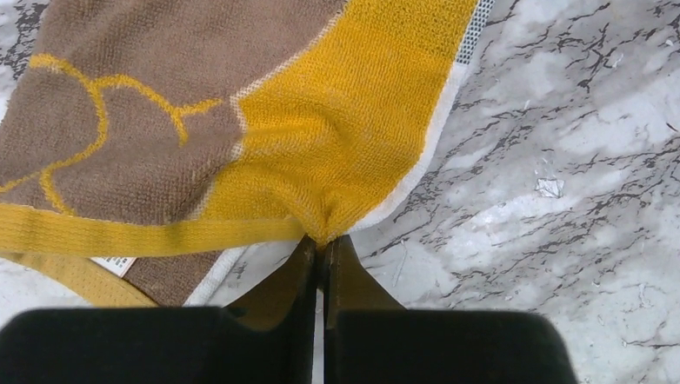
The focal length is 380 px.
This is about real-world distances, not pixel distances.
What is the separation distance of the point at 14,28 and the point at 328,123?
121 mm

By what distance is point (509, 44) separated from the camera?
0.145 m

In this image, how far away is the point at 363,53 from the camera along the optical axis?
0.139 m

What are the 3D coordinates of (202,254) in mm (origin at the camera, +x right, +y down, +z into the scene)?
(-55, 25, 152)

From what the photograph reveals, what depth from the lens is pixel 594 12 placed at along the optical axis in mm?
144

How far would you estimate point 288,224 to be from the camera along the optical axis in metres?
0.148

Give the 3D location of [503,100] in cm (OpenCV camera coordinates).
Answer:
(6.5, -3.6, 14.7)

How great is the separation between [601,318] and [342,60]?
15.4 centimetres

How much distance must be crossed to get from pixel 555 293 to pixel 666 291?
4.9 cm

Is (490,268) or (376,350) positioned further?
(490,268)

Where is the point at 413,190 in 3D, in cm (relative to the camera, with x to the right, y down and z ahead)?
(2.9, 0.0, 15.1)

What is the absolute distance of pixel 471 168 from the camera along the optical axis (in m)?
0.150

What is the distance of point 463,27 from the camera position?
13.9 centimetres

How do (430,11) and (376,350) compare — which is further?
(430,11)

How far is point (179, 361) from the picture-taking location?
0.031 meters

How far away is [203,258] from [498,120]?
0.130 metres

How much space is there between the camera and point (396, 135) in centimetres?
14.1

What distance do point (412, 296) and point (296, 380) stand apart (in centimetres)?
10.3

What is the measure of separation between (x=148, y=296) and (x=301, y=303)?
4.02 inches

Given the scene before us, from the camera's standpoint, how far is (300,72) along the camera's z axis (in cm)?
13.9
